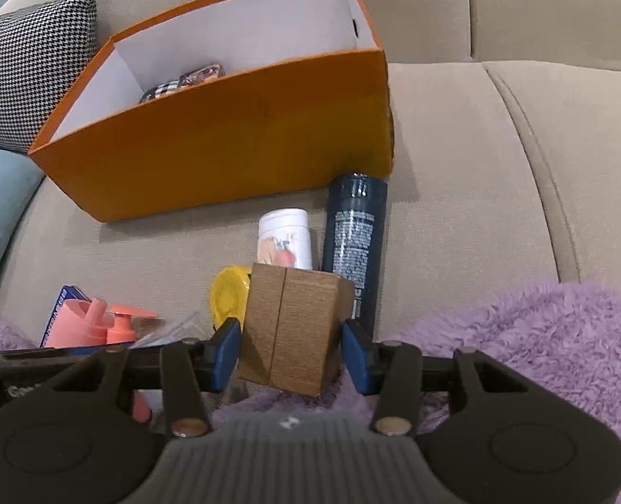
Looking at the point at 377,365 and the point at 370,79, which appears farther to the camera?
the point at 370,79

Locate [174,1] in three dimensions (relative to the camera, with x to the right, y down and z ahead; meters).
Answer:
(-0.162, -0.304, 0.320)

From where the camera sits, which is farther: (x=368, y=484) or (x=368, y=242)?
(x=368, y=242)

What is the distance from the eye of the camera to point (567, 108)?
27.8 centimetres

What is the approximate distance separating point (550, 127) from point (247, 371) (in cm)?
34.9

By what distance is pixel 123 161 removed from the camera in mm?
240

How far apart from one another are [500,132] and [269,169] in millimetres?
217

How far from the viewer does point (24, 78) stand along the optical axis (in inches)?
11.75

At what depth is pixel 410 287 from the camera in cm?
24.6

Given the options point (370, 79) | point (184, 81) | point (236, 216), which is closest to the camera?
point (370, 79)

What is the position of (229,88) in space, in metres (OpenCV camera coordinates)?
(-0.048, -0.098, 0.192)

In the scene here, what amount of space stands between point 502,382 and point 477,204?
0.22m

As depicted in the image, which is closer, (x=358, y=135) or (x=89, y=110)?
(x=358, y=135)

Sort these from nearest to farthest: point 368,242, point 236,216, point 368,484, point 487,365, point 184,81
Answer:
point 368,484 → point 487,365 → point 368,242 → point 236,216 → point 184,81

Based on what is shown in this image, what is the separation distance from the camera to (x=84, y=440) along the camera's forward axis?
46 mm

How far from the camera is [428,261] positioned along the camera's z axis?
0.824 feet

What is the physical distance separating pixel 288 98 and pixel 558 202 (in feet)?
0.78

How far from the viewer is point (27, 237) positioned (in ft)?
1.21

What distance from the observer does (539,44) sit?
309 millimetres

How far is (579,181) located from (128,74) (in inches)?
19.99

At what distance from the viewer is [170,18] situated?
0.30 m

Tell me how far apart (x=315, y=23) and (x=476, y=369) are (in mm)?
368

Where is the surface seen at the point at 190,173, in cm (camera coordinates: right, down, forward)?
(-9.4, -6.1, 25.9)
